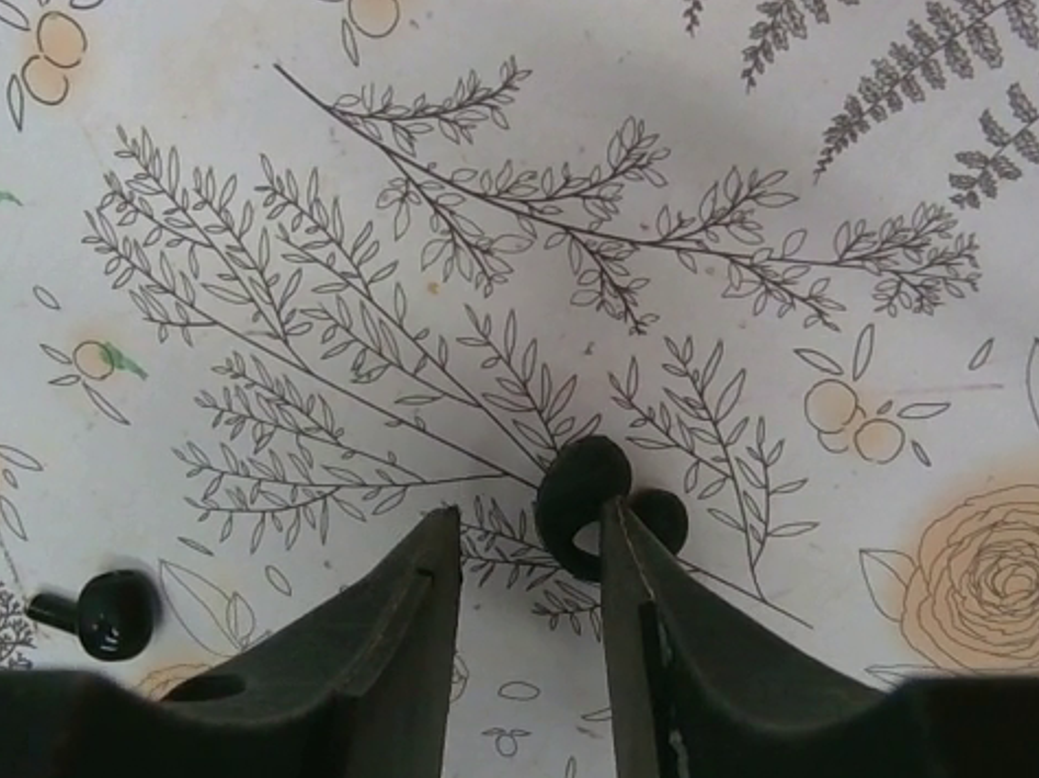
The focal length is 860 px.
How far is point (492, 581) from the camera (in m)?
0.17
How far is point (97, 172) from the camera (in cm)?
15.8
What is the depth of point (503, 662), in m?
0.17
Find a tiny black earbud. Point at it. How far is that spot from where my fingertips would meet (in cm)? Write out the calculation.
Where the fingertips would meet: at (529, 528), depth ≈ 14.9 cm
Tiny black earbud: at (110, 616), depth ≈ 17.6 cm
Forward = object depth - fingertip depth = 17.6 - 14.9 = 2.7 cm
Right of the fingertips ≈ -8.6 cm
Down from the fingertips ≈ 2.2 cm
Total distance = √(forward² + right² + down²) = √(2.7² + (-8.6)² + 2.2²) = 9.3 cm
